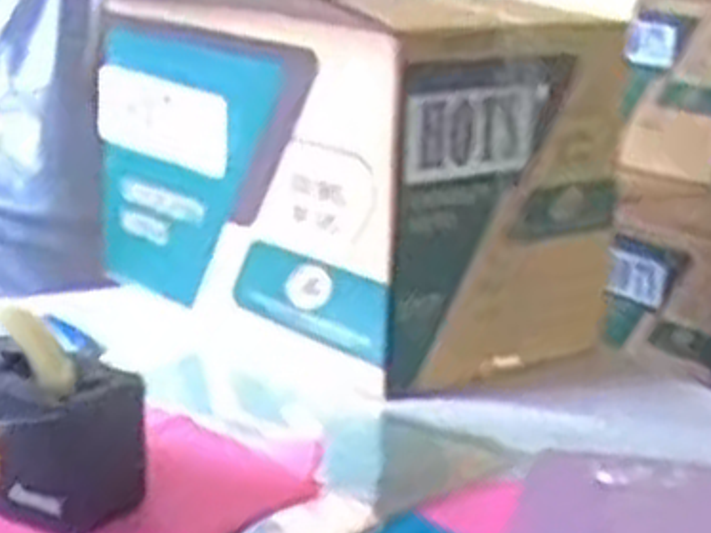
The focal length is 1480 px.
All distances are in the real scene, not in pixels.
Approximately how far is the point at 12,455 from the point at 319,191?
1.199ft

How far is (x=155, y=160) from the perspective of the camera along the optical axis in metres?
1.339

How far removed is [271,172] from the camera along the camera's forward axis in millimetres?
1205

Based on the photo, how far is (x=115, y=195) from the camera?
1.390 metres

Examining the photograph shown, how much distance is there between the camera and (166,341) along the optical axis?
4.386 ft

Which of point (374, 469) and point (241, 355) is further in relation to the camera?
point (241, 355)

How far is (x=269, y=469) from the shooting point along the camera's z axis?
3.144 feet

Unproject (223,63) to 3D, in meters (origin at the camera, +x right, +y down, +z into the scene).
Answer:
(-0.109, -0.168, 1.228)

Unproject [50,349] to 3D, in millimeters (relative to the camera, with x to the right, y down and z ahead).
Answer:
(-187, 51, 902)

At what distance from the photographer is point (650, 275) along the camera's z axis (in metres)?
1.999

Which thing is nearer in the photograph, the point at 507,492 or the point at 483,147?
the point at 507,492

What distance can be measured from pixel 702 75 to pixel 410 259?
1.213 meters

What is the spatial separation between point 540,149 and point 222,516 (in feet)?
1.457

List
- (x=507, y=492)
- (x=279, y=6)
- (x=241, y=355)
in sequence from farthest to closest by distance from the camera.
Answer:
(x=241, y=355), (x=279, y=6), (x=507, y=492)

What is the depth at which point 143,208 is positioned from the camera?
135.3 centimetres

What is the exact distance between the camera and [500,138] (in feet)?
3.783

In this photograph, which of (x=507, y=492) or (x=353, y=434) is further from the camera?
(x=353, y=434)

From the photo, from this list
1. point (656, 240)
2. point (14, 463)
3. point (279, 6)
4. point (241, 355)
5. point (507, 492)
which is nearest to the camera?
point (14, 463)

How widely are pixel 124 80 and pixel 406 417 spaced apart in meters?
0.442

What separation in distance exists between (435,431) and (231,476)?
0.698 feet

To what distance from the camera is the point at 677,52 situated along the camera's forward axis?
2.217 meters

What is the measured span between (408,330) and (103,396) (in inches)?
11.56

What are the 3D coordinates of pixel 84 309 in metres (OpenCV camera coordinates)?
(-0.260, 0.041, 1.417)
